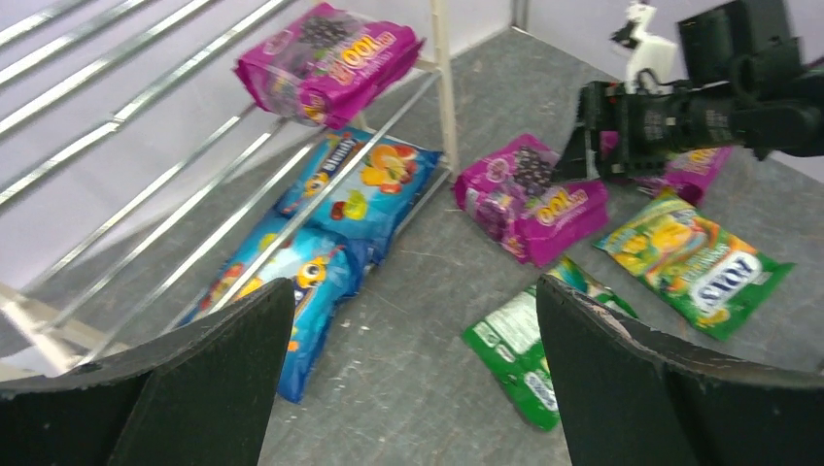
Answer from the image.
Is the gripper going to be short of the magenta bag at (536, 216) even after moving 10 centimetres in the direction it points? yes
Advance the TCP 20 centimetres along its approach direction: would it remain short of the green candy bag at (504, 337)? no
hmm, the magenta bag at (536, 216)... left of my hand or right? right
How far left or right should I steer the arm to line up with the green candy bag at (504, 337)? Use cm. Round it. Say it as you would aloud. ten centimetres right
